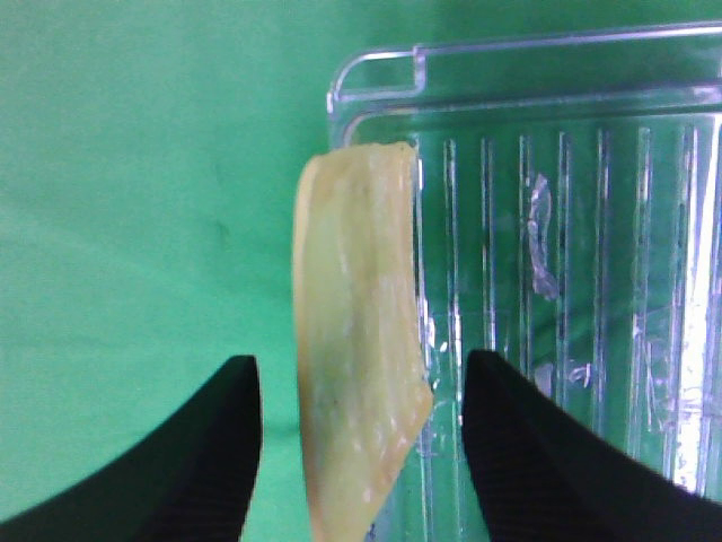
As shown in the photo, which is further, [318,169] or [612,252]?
[612,252]

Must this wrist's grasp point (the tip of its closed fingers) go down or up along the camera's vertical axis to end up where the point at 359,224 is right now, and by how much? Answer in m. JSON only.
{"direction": "up", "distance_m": 0.037}

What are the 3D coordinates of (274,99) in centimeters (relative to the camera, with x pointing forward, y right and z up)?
(17.1, -2.6, 4.5)

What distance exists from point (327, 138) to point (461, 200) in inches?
1.79

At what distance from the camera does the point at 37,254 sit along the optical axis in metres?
0.192

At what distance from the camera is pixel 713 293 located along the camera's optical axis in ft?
0.551

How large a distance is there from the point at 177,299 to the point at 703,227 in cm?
16.6

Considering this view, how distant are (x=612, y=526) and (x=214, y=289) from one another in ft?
0.487

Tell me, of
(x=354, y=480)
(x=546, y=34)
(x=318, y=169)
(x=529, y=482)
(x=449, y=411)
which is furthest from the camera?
(x=449, y=411)

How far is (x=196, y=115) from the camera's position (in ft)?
0.575

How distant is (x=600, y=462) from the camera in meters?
0.077

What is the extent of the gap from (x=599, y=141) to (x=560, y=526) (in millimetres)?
121

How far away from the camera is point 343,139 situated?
0.562 ft

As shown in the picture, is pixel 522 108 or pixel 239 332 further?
pixel 239 332

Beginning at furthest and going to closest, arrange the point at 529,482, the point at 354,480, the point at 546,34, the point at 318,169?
the point at 546,34, the point at 354,480, the point at 318,169, the point at 529,482

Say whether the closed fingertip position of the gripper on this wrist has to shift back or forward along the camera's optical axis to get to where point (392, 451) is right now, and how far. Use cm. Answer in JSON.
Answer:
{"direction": "forward", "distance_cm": 2.6}

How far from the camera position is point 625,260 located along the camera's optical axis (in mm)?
169

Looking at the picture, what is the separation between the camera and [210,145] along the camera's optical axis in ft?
0.580

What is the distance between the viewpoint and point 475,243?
0.173 meters

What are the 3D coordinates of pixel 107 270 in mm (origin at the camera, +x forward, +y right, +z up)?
(190, -85, -8)

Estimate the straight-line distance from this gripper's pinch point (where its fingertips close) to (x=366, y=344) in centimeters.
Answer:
1.5

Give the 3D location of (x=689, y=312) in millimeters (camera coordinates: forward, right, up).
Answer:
(170, 100, -20)

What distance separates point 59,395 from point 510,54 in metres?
0.191

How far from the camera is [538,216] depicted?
0.169 metres

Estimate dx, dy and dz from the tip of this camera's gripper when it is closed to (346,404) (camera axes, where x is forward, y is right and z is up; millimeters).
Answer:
(3, -3, -3)

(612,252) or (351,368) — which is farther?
(612,252)

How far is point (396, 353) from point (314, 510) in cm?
5.5
